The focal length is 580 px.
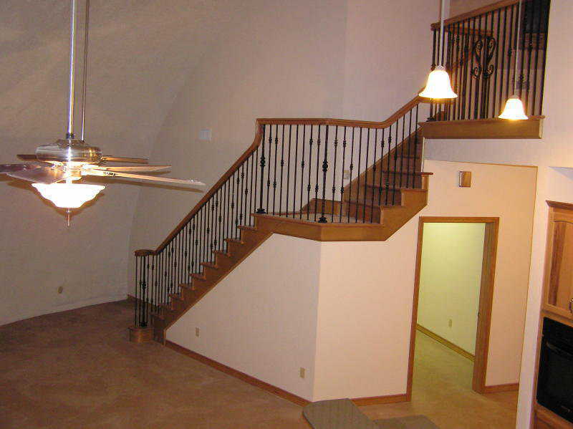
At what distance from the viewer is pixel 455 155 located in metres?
6.15

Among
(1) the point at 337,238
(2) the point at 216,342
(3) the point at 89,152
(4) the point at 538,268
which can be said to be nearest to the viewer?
(3) the point at 89,152

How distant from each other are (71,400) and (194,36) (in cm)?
531

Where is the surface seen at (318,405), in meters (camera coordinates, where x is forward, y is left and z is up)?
(4.03, -0.22, -1.33)

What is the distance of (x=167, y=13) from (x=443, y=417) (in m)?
6.10

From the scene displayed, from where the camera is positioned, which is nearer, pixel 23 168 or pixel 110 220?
pixel 23 168

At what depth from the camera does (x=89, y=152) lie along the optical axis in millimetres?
3146

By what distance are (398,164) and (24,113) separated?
16.2ft

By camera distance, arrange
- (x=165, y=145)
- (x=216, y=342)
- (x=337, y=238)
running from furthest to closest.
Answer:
(x=165, y=145), (x=216, y=342), (x=337, y=238)

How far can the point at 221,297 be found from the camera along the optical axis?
729cm

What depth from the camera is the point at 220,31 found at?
8.82 meters

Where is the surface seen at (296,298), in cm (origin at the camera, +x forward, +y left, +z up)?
(632, -11, -91)

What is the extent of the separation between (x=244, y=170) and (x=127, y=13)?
256cm

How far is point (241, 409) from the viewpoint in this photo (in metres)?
6.27

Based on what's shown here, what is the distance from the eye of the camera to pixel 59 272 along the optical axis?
9.67 metres

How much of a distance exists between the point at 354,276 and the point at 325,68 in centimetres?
294

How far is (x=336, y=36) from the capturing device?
7.46 metres

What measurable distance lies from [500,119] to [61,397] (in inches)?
215

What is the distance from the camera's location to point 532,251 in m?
5.18

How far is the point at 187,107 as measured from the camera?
9406mm

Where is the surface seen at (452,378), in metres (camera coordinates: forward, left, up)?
(7.35, -2.10, -2.08)

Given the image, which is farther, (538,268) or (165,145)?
(165,145)

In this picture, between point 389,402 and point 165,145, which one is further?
point 165,145
